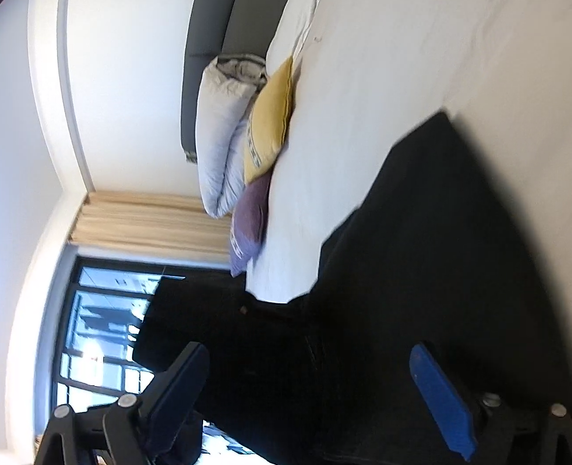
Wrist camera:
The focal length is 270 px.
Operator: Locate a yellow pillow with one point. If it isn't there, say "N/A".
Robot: (270, 120)
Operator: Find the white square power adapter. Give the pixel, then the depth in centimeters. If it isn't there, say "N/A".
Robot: N/A
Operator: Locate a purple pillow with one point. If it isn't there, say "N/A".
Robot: (248, 217)
